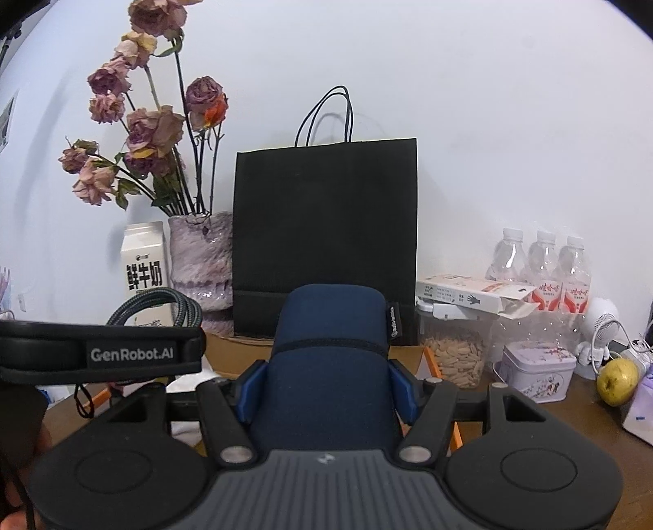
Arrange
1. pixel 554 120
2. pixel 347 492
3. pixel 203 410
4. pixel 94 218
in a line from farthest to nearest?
pixel 94 218 → pixel 554 120 → pixel 203 410 → pixel 347 492

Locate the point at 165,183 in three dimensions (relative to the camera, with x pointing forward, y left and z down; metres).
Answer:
(0.375, 0.236, -0.160)

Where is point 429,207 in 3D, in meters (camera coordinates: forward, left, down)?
(0.438, -0.158, -0.134)

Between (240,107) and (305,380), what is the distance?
534mm

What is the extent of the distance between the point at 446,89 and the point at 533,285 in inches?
13.27

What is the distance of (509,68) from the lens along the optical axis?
0.337 metres

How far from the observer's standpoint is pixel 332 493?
1.77 inches

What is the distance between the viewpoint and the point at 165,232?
43.4 centimetres

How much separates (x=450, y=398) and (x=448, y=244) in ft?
1.341

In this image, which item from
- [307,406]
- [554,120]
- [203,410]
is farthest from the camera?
[554,120]

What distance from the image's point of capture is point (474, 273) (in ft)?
1.462

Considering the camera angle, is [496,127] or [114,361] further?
[496,127]

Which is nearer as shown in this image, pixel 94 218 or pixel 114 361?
pixel 114 361

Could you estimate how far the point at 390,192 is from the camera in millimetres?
333

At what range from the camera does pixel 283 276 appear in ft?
1.316

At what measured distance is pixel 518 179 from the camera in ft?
1.276

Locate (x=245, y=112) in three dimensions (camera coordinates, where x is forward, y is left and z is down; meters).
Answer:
(0.464, 0.150, -0.329)

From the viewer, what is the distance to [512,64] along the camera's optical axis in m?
0.333

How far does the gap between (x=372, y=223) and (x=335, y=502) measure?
1.096 feet

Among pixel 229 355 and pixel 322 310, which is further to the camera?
pixel 229 355

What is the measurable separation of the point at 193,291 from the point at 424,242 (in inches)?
14.19

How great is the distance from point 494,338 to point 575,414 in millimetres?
171

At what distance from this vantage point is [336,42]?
39.5 cm
